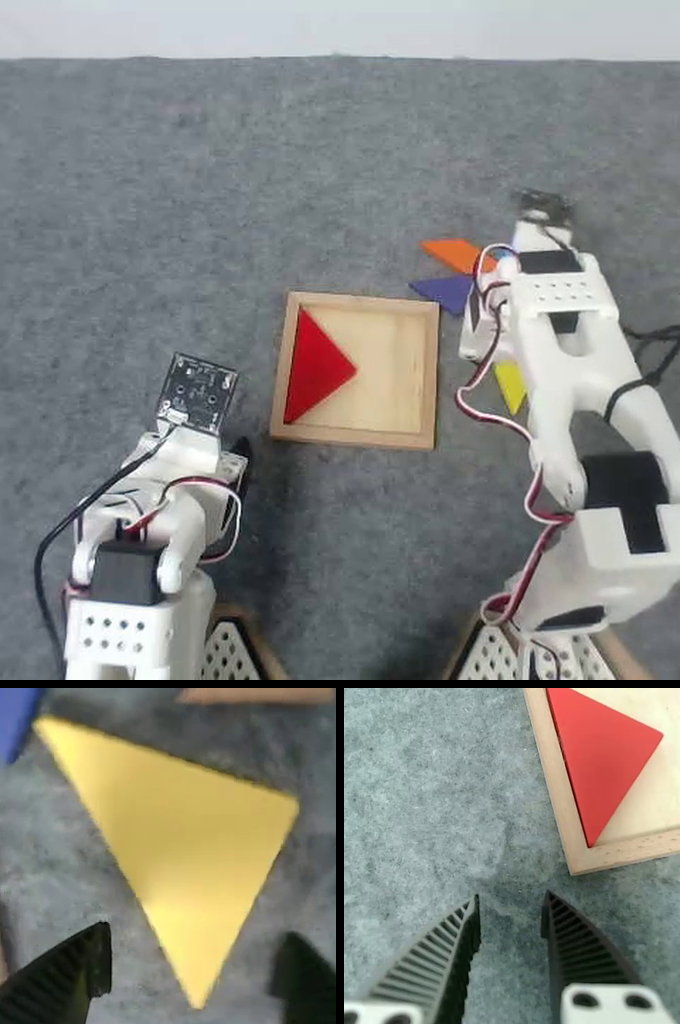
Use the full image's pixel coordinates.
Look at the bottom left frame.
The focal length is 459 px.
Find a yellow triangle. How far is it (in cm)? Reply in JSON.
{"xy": [188, 843], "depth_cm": 12.4}
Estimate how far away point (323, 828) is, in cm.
12.8
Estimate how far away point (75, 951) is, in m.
0.109
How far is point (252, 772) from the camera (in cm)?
12.3
